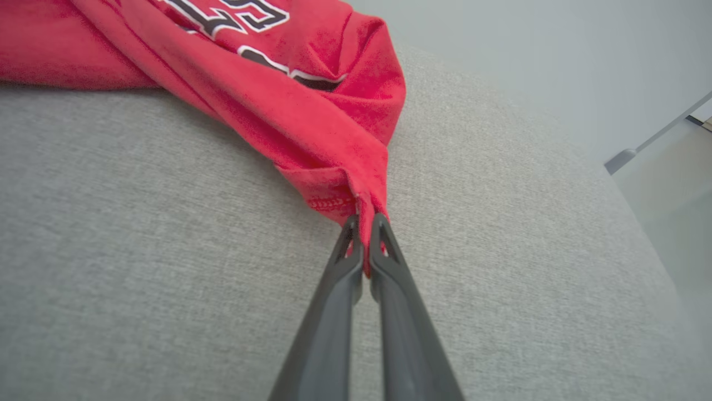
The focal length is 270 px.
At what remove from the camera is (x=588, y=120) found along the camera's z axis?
2.251 feet

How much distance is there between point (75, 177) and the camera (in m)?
0.116

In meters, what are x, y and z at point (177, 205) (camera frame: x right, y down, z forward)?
(-0.082, 0.003, 0.123)

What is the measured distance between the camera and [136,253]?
108 mm

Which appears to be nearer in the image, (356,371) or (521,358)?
(356,371)

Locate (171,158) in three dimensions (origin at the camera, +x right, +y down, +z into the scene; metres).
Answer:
(-0.092, -0.021, 0.135)

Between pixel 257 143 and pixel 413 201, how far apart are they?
0.310 ft

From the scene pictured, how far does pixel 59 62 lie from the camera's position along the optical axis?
0.128 metres

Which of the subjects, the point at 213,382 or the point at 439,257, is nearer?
the point at 213,382

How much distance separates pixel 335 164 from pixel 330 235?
0.038m

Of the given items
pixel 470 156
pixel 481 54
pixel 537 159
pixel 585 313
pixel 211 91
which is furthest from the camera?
pixel 481 54

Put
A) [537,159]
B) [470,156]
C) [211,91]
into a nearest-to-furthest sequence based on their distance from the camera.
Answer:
1. [211,91]
2. [470,156]
3. [537,159]

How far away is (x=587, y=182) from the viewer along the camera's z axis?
0.264m

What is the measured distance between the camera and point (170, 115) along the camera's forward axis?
0.149 meters

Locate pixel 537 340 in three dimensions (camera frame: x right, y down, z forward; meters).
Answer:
(0.096, 0.074, 0.142)

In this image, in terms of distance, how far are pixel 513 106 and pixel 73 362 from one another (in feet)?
1.299

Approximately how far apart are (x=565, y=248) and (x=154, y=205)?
25.1 centimetres

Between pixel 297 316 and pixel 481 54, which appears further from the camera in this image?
pixel 481 54

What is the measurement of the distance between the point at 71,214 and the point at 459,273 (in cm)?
18.3

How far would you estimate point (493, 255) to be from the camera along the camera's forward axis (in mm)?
164

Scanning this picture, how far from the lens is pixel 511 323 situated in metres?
0.143

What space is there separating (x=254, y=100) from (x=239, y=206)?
50mm

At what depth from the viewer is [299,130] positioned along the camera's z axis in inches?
4.74
